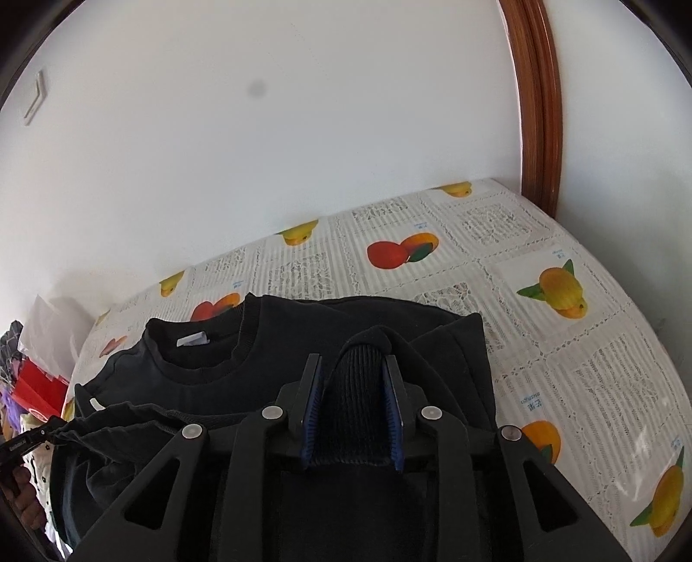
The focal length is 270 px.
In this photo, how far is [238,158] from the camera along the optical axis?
0.310 meters

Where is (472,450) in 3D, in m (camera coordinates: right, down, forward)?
(0.034, 0.045, 0.060)

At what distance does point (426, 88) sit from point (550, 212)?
30.9 cm

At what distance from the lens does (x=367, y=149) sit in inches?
13.22

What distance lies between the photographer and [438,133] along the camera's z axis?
12.94 inches

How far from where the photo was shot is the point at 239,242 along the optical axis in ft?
1.292

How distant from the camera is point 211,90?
0.237m

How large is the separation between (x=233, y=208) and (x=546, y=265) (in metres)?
0.413

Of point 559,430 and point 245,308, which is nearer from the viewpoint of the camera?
point 559,430

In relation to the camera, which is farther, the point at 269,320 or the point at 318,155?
the point at 318,155

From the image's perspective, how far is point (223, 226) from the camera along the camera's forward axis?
37.1 cm

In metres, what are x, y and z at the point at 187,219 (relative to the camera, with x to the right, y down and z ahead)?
(-0.256, -0.115, 0.349)

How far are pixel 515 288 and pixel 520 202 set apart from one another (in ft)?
0.588

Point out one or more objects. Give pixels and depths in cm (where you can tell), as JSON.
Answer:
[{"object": "black sweatshirt", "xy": [208, 381], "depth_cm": 21.6}, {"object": "fruit-print lace cloth", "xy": [562, 368]}]

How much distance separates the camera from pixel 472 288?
231mm

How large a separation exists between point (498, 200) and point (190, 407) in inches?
17.67

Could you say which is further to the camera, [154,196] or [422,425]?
[154,196]

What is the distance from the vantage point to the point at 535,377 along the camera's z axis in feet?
0.515
